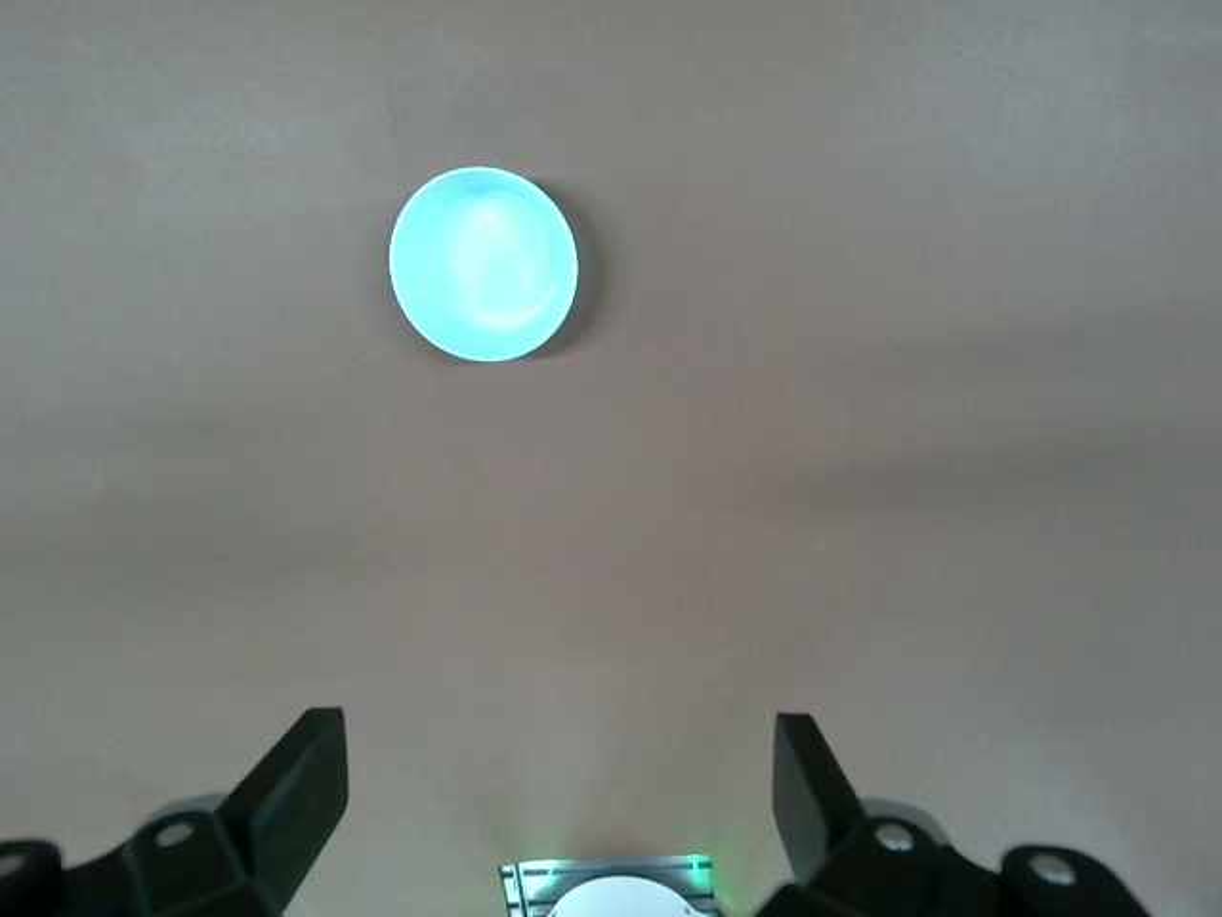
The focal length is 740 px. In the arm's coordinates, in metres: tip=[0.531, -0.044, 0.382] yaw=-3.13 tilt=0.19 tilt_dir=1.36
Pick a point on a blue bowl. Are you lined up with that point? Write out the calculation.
Blue bowl: pixel (482, 243)
Where the gripper would land: (617, 384)
Gap right in the image ≈ -0.090 m
Gap up in the image ≈ 0.100 m
Image right, in the arm's axes = (cos(yaw), sin(yaw)) = (cos(-3.13), sin(-3.13)) = (-1.000, -0.012)
Image up, in the arm's axes = (-sin(yaw), cos(yaw)) = (0.012, -1.000)
Move = gap right * image right + gap up * image up = -0.090 * (-1.000, -0.012) + 0.100 * (0.012, -1.000) = (0.091, -0.099) m
Goal = tip + move = (0.531, -0.044) + (0.091, -0.099) = (0.622, -0.143) m
Distance to move = sqrt(0.091^2 + (-0.099)^2) = 0.134 m
Lined up (within 0.02 m)? 0.134 >= 0.02, so no
